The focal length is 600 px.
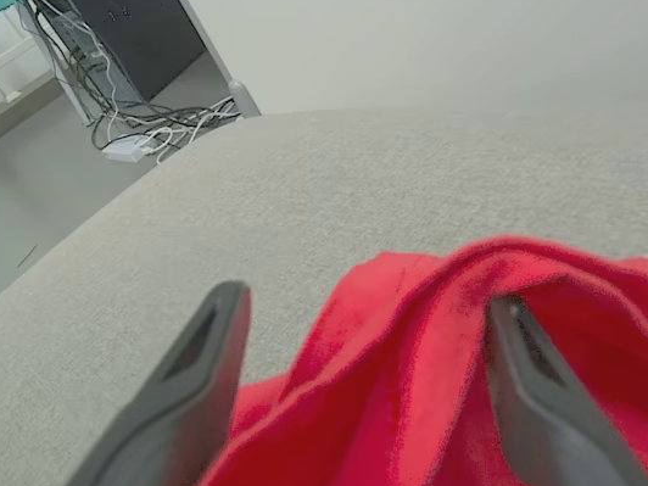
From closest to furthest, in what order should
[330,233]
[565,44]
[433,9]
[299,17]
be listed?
[330,233]
[565,44]
[433,9]
[299,17]

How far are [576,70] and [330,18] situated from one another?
35.1 centimetres

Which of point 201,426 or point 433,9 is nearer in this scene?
point 201,426

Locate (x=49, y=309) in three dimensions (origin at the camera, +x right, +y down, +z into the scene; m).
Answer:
(-0.190, 0.046, 0.426)

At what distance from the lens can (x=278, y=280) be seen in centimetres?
32.0

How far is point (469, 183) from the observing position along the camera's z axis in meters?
0.319

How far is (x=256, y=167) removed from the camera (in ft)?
1.540

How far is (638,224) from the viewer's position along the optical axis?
23.9 cm

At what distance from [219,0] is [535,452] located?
39.31 inches

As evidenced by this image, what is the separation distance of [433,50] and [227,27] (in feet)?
1.320

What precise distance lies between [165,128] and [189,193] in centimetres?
143.2

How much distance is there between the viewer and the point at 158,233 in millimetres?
446

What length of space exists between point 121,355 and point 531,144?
25.7 cm

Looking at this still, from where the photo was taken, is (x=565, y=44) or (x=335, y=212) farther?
(x=565, y=44)

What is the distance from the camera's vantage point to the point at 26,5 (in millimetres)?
1848

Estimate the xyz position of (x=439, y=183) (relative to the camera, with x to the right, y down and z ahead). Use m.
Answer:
(0.064, -0.034, 0.333)

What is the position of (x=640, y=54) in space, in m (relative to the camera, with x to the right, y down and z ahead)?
(0.311, -0.188, 0.573)

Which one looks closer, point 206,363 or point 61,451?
point 206,363

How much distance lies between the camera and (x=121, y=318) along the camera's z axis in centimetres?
36.5

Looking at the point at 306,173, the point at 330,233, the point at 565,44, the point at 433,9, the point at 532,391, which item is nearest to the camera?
the point at 532,391

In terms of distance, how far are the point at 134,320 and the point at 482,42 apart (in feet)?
1.731

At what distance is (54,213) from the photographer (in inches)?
70.34

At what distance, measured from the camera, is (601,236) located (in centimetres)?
24.2
